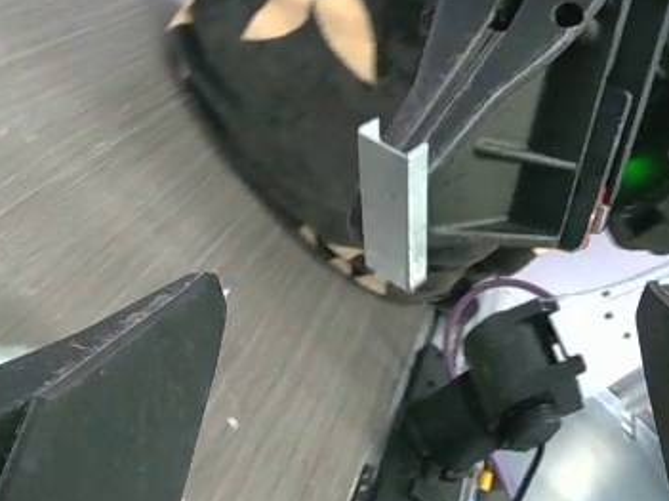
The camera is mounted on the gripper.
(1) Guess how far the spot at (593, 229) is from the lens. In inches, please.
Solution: Estimated at 8.5 in.
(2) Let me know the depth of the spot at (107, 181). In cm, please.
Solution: Maybe 54.8 cm.
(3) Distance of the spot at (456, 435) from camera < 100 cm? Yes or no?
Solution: yes
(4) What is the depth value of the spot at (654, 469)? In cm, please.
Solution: Its depth is about 82.7 cm.
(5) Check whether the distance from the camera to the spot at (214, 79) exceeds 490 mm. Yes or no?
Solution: yes
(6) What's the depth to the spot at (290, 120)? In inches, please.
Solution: Looks like 23.7 in.
